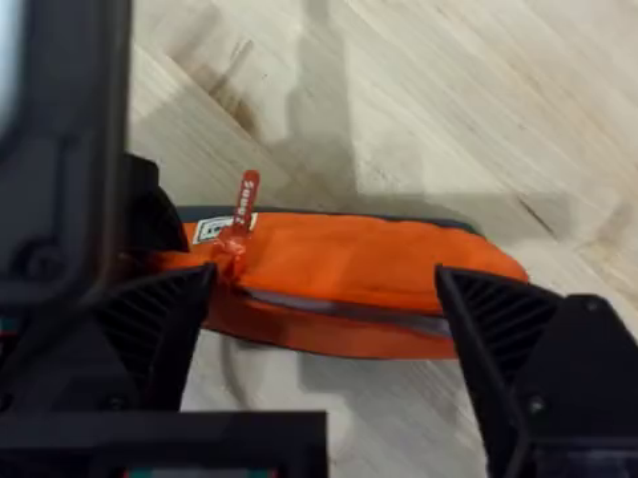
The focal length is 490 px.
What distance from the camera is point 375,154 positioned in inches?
12.59

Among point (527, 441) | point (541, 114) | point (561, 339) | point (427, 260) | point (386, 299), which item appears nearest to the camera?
point (527, 441)

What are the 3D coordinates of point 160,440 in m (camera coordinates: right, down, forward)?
(-0.031, 0.040, 0.097)

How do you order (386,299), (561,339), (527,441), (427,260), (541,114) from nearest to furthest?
(527,441), (561,339), (386,299), (427,260), (541,114)

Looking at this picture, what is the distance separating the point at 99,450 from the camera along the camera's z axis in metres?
0.097

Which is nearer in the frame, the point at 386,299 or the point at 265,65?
the point at 386,299

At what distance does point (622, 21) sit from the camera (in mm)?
303

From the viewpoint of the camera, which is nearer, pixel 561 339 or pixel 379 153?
pixel 561 339

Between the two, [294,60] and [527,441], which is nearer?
[527,441]

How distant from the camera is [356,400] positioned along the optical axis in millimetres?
330

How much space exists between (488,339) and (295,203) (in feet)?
0.675

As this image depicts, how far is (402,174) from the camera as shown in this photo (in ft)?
1.047

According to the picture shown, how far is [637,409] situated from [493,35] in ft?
0.880

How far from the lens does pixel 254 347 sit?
0.334 meters

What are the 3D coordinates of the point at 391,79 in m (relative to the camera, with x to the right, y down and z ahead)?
(0.047, -0.105, 0.317)

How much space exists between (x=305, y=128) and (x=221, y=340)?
0.156m

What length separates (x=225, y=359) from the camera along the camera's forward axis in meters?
0.336

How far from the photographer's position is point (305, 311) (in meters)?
0.229

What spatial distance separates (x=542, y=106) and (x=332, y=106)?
135 millimetres

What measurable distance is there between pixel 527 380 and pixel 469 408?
229 mm

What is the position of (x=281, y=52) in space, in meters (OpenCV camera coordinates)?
(-0.025, -0.124, 0.322)

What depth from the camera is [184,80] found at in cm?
32.8

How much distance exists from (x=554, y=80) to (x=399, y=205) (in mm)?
126
